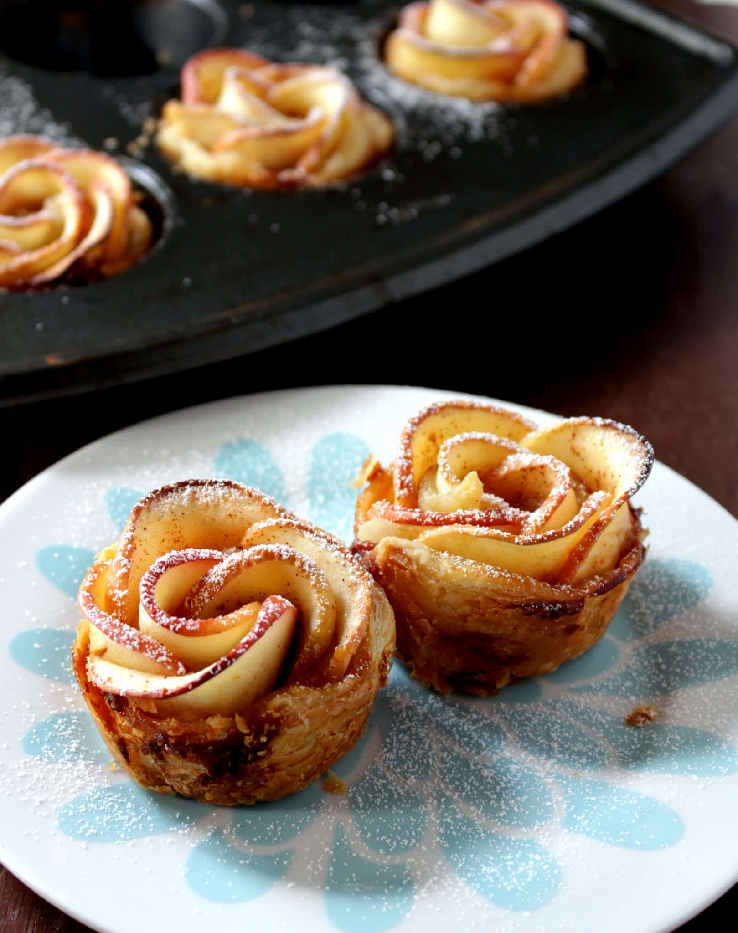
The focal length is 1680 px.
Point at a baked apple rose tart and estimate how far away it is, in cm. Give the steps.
Pixel: (228, 645)
Edges: (144, 499), (309, 782)
Size in pixels = √((309 − 144)² + (782 − 499)²) = 328 px
Actual size ≈ 7.3 cm
Distance from the camera = focal length × actual size ÷ size in pixels = 1680 × 7.3 ÷ 328 = 37.4 cm
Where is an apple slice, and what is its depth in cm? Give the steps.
Pixel: (214, 678)
Edges: (102, 689), (288, 647)
Size in pixels = √((288 − 102)² + (689 − 647)²) = 191 px
Actual size ≈ 4.1 cm
Distance from the camera = focal length × actual size ÷ size in pixels = 1680 × 4.1 ÷ 191 = 36.1 cm
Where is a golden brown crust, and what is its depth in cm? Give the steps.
Pixel: (263, 726)
Edges: (131, 776), (389, 606)
Size in pixels = √((389 − 131)² + (776 − 606)²) = 309 px
Actual size ≈ 6.8 cm
Distance from the camera = focal length × actual size ÷ size in pixels = 1680 × 6.8 ÷ 309 = 37.0 cm
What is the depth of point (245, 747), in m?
0.36
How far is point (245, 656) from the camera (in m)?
0.36
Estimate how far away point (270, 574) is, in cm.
37.9
